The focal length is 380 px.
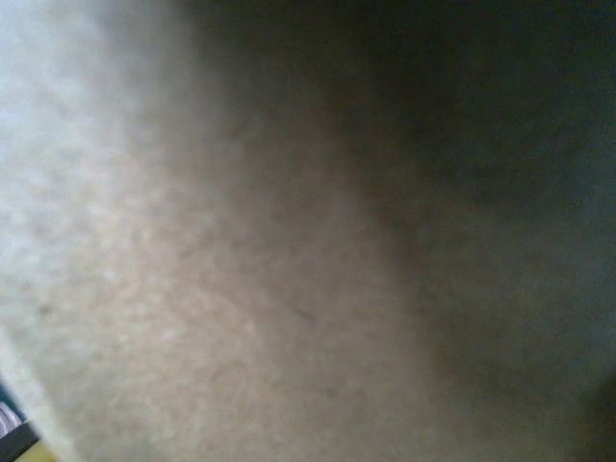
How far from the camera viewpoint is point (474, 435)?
5.2 cm

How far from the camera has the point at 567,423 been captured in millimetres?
51

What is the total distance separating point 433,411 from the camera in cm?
5.1

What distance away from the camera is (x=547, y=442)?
0.05 m

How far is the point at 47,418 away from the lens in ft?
0.16

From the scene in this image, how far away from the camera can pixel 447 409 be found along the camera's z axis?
5.1cm
